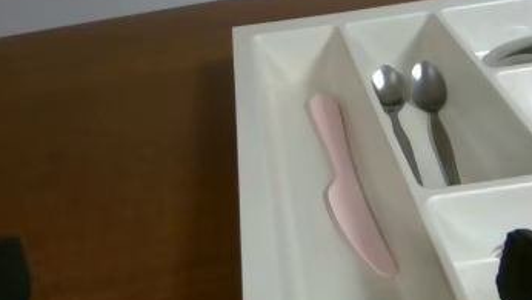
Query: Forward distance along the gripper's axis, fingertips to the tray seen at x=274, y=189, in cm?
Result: 16.8 centimeters.
